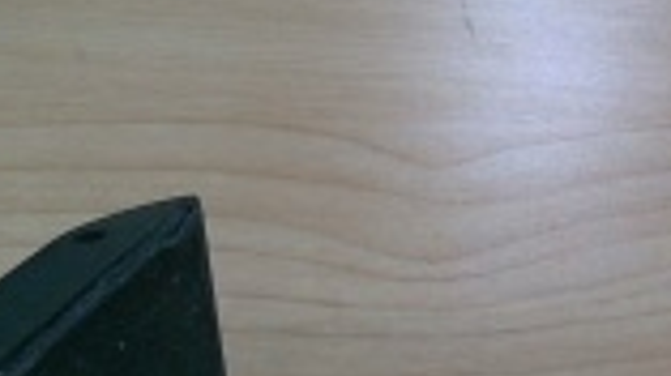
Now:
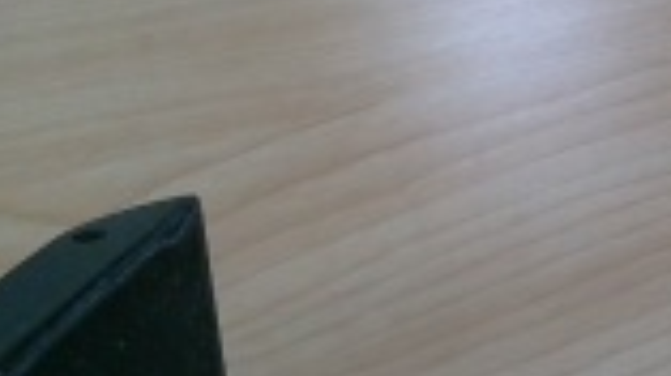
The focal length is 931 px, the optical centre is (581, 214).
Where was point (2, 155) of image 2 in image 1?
[350, 92]
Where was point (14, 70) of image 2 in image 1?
[352, 20]
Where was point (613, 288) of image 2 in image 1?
out of view
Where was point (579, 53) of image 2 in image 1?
out of view
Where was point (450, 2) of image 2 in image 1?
out of view
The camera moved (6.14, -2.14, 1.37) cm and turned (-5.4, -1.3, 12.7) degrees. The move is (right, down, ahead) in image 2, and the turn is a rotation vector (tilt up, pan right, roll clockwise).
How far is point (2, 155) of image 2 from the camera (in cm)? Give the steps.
Same point in image 1: (350, 92)
Lens distortion: small
Without the rotation = (350, 92) rotated by (5.4, 1.3, -12.7) degrees = (338, 55)
Disparity in x = 338 - 2 = 336 px
Pixels from centre = 338 - 581 = -243 px
Depth = (focal length · move right - pixels from centre · move ahead) / disparity = (931 · 6.14 - (-243) · 1.37) / 336 = (5716.34 - (-332.91)) / 336 = 6049.25 / 336 = 18.0 cm
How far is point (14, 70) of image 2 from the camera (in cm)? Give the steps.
Same point in image 1: (352, 20)
Lens distortion: small
Without the rotation = (352, 20) rotated by (5.4, 1.3, -12.7) degrees = (322, -17)
Disparity in x = 322 - 14 = 308 px
Pixels from centre = 322 - 581 = -259 px
Depth = (focal length · move right - pixels from centre · move ahead) / disparity = (931 · 6.14 - (-259) · 1.37) / 308 = (5716.34 - (-354.83)) / 308 = 6071.17 / 308 = 19.7 cm
